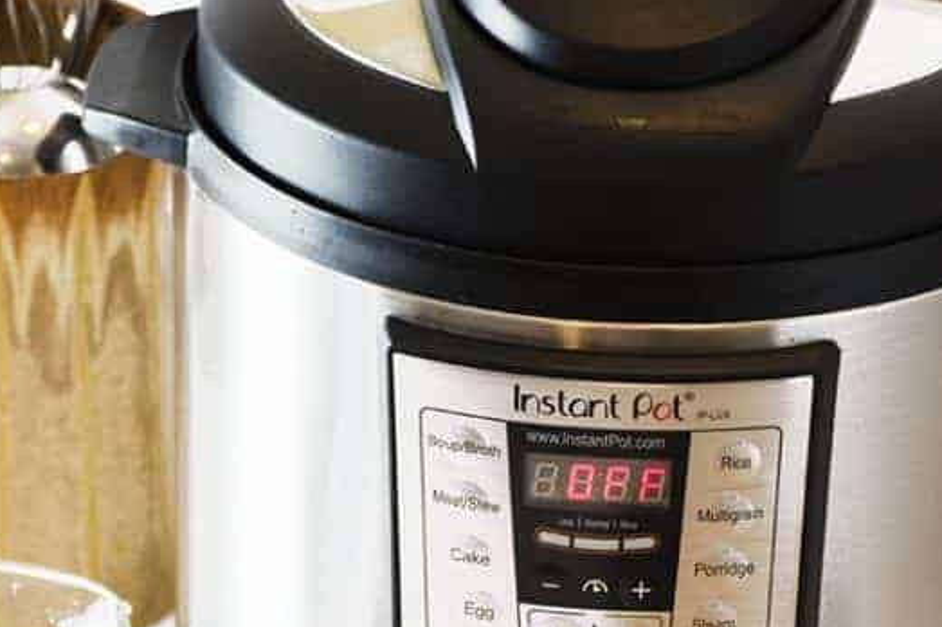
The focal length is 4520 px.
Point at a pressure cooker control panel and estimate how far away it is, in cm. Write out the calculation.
Pixel: (602, 537)
Endpoints: (398, 530), (802, 548)
Size in pixels = √((802 - 398)² + (548 - 530)²) = 404 px
Real size ≈ 11.9 cm
Distance from the camera = focal length · real size / size in pixels = 4520 · 11.9 / 404 = 133.1 cm
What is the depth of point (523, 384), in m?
1.31
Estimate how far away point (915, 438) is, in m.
1.33
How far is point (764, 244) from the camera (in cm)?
129.2
